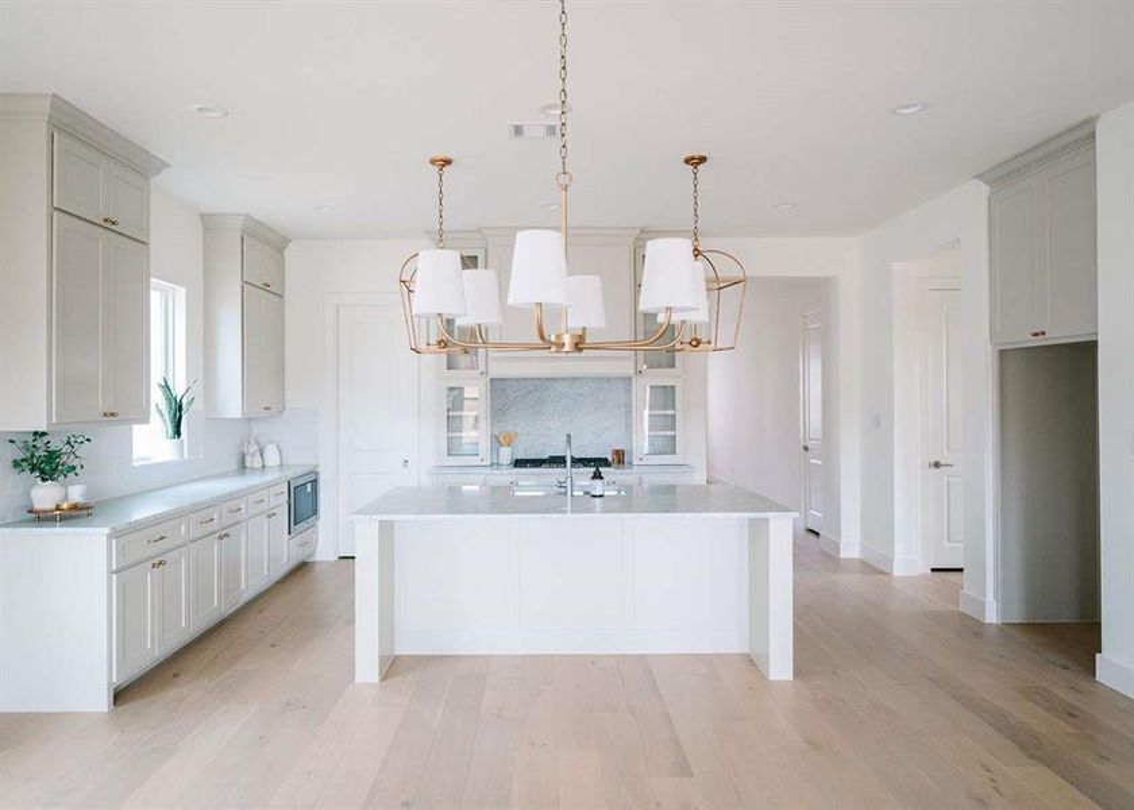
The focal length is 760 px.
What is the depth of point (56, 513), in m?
3.547
